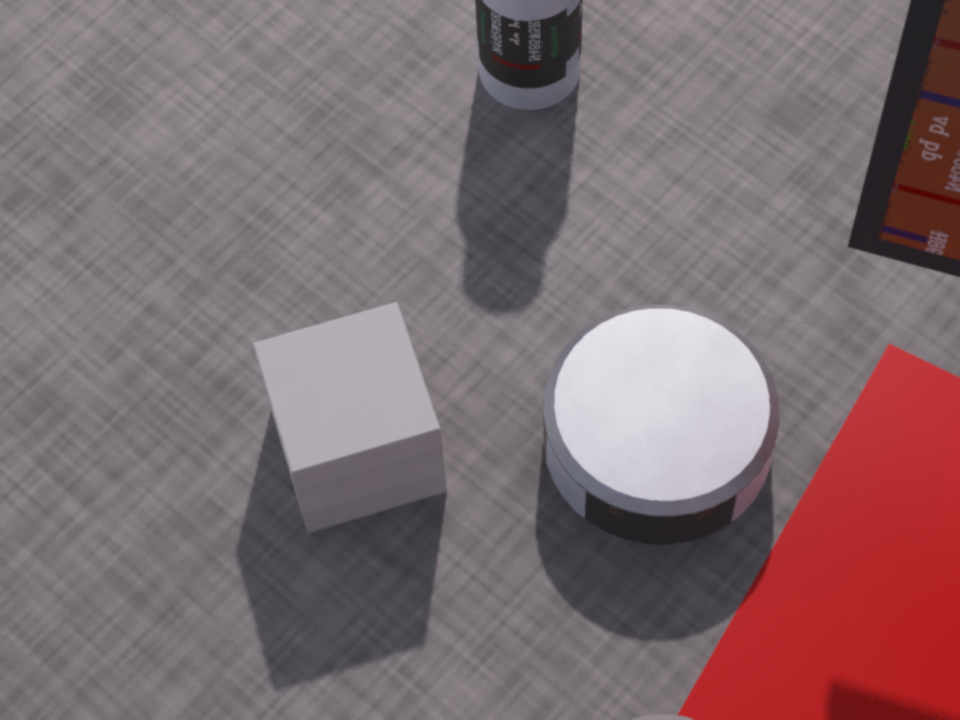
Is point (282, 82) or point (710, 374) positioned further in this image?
point (282, 82)

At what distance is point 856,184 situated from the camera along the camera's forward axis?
0.799 meters

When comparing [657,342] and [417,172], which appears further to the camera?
[417,172]

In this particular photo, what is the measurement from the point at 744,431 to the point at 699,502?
0.104 ft

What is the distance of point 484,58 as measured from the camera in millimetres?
806

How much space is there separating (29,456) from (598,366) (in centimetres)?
21.7

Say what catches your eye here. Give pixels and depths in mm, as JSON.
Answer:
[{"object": "can", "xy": [659, 424], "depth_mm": 713}]

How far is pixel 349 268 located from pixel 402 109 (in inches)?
3.06

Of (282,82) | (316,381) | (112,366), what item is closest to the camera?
(316,381)

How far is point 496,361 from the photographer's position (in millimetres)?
767

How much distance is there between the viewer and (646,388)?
28.35 inches

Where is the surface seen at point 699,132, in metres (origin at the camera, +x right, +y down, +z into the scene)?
(0.089, -0.092, 0.813)

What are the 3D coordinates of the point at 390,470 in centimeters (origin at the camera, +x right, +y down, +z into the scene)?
(-3.2, 3.9, 71.1)

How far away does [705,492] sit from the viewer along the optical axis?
700 millimetres

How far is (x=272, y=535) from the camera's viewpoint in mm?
736

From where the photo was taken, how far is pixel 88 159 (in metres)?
0.816

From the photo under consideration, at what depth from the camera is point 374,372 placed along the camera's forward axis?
70.5 centimetres

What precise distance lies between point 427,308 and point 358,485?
0.311 feet
